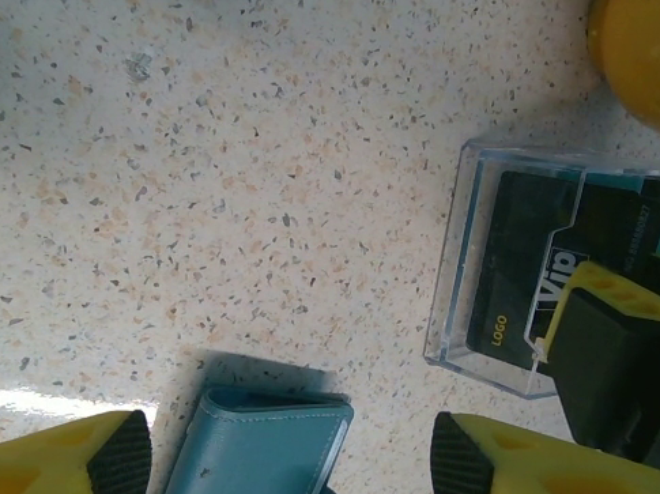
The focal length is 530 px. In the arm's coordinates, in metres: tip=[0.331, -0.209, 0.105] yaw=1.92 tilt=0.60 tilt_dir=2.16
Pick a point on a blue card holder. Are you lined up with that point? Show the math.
Blue card holder: at (248, 490)
Going straight down, the gripper lands at: (129, 270)
Gap right in the image ≈ 0.031 m
Gap up in the image ≈ -0.090 m
Image right, in the arm's axes = (cos(yaw), sin(yaw)) = (cos(1.92), sin(1.92)) = (-0.342, 0.940)
Image up, in the arm's axes = (-sin(yaw), cos(yaw)) = (-0.940, -0.342)
Move = gap right × image right + gap up × image up = 0.031 × (-0.342, 0.940) + (-0.090) × (-0.940, -0.342) = (0.074, 0.060) m
Goal = tip + move = (0.331, -0.209) + (0.074, 0.060) = (0.405, -0.149) m
Length of the move = √(0.074² + 0.060²) = 0.095 m
Lined up (within 0.02 m)? 0.095 ≥ 0.02, so no
